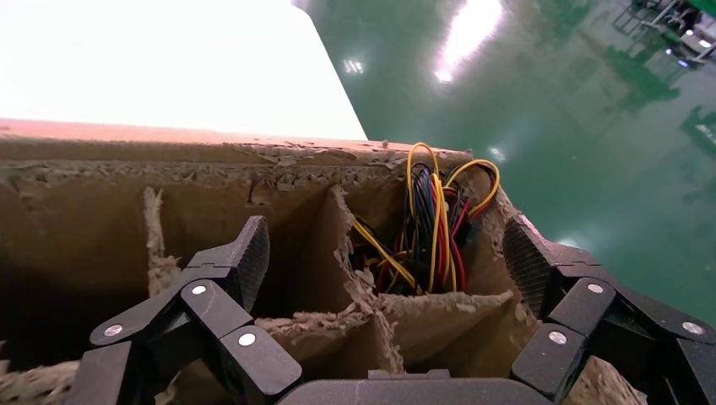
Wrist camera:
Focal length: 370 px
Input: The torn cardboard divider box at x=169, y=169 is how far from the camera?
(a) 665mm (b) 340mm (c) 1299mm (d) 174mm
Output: (d)
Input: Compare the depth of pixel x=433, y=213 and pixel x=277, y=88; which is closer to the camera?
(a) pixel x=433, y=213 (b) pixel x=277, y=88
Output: (a)
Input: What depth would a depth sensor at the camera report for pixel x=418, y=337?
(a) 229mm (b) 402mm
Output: (a)
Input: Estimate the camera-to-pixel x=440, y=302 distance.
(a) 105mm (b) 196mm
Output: (b)
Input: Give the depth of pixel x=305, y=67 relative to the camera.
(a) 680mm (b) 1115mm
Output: (a)
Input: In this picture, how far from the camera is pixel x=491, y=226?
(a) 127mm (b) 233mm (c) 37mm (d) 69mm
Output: (b)
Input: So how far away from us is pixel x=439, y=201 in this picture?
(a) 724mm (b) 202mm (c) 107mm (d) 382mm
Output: (b)
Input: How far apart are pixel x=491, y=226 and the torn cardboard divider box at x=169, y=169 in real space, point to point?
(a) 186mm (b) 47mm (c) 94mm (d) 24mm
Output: (a)
